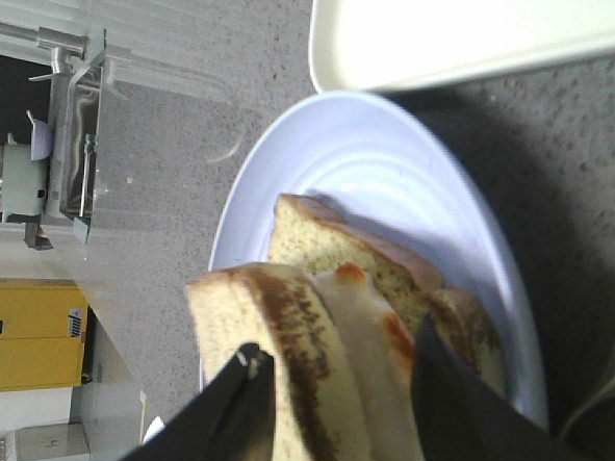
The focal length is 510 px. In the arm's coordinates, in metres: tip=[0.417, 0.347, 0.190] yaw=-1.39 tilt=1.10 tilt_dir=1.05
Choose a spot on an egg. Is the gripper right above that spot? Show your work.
Egg: pixel (365, 333)
Where the gripper would land: (488, 374)
Offset right in the picture: about -0.025 m
Offset up in the picture: about 0.013 m
Picture right, in the arm's axes = (cos(yaw), sin(yaw)) = (cos(-1.39), sin(-1.39)) = (0.180, -0.984)
Picture up, in the arm's axes = (-sin(yaw), cos(yaw)) = (0.984, 0.180)
Move = offset right * picture right + offset up * picture up = -0.025 * (0.180, -0.984) + 0.013 * (0.984, 0.180) = (0.008, 0.027) m
Goal = tip + move = (0.417, 0.347) + (0.008, 0.027) = (0.425, 0.374) m
Length of the move = sqrt(0.008^2 + 0.027^2) = 0.028 m
Lined up (within 0.02 m)? 0.028 >= 0.02, so no
